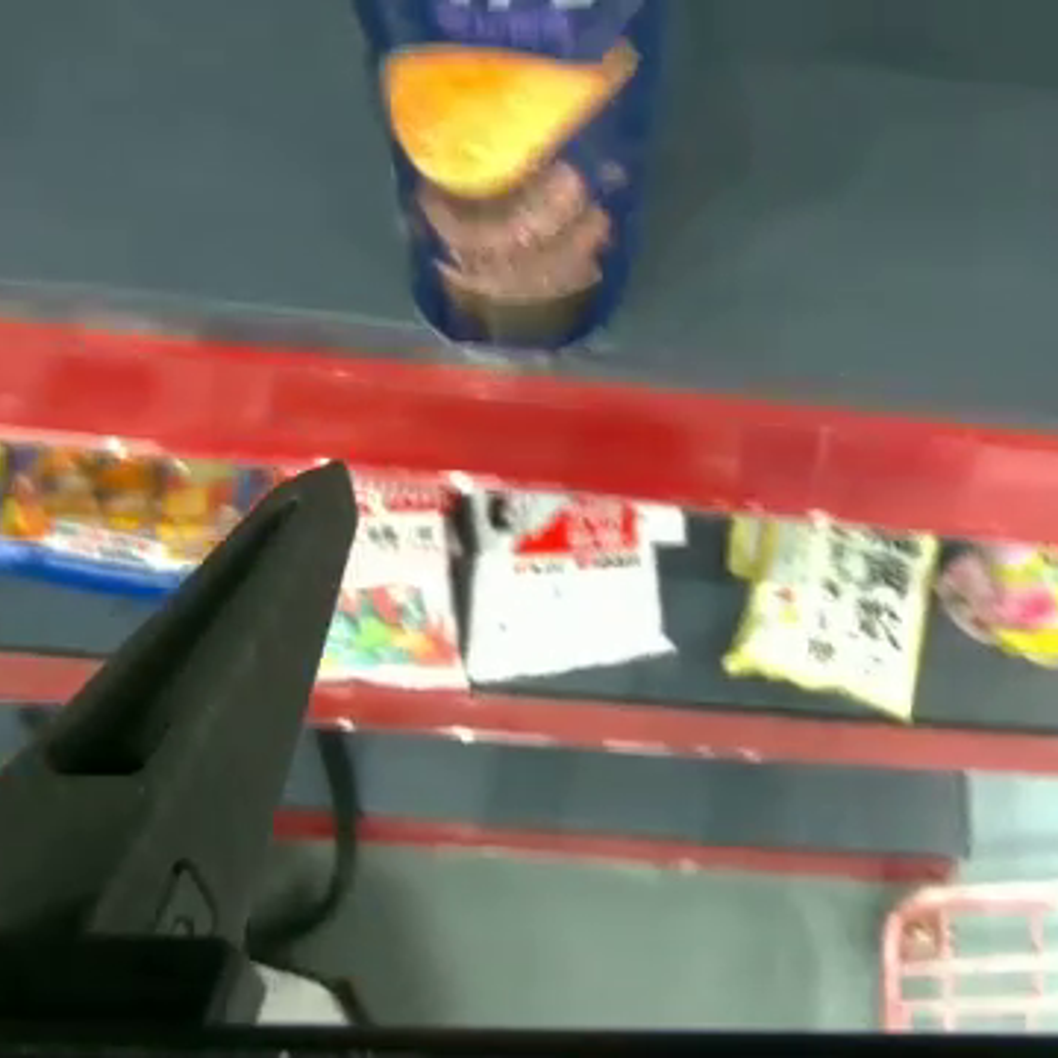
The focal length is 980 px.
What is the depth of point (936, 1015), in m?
1.066
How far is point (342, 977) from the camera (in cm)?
106.9
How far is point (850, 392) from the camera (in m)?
0.293
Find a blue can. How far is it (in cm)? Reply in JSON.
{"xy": [515, 77], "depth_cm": 18.9}
